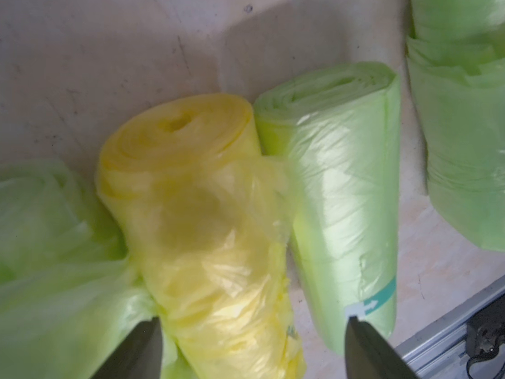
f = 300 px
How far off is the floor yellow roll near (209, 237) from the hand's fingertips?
31 millimetres from the fingertips.
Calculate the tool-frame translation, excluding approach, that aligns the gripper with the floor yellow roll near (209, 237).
The gripper should go 10 millimetres left and 28 millimetres up.
